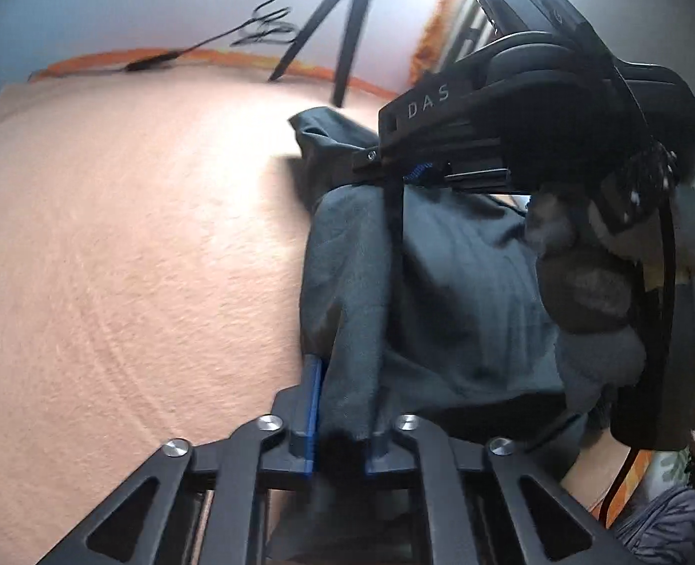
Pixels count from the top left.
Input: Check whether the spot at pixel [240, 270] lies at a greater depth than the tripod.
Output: no
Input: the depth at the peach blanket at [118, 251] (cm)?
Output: 13.2 centimeters
